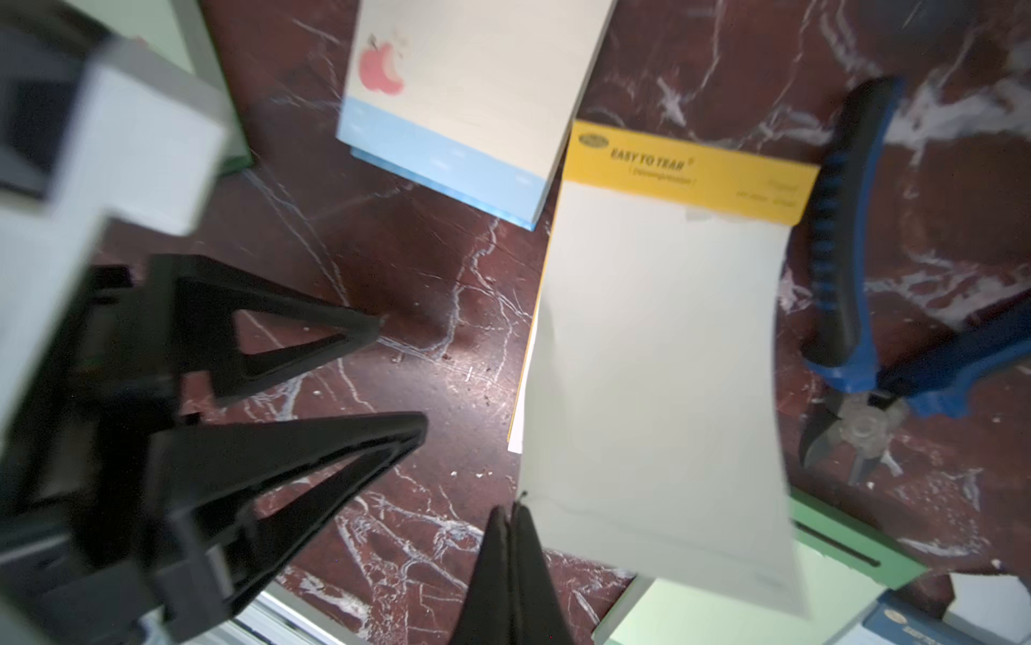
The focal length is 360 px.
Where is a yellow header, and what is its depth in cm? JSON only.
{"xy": [757, 186], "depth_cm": 13.7}
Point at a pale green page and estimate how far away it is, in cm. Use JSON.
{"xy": [678, 614], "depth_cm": 19.9}
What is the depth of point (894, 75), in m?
0.13
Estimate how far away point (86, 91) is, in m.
0.06
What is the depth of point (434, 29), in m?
0.14
